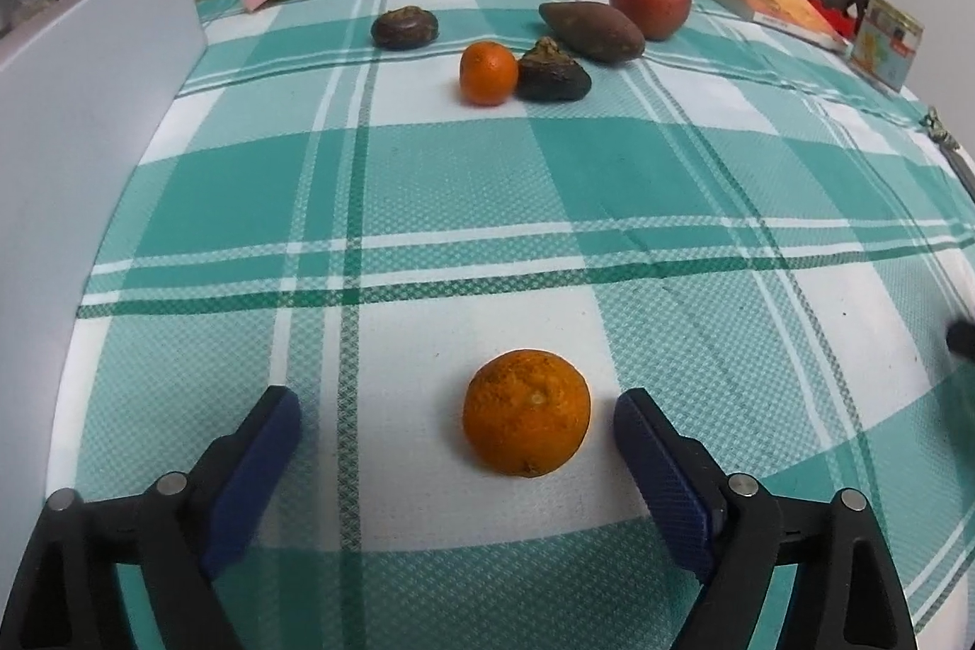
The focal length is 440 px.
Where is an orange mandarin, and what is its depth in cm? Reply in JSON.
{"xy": [526, 409], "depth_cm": 9.6}
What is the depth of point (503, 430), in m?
0.096
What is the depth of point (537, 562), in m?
0.090
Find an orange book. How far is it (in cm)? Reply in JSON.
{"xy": [774, 3], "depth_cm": 38.0}
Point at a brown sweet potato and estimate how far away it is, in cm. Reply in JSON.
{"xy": [592, 30], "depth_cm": 22.9}
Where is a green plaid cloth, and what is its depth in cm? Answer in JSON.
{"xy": [601, 173], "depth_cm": 17.6}
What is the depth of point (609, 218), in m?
0.160
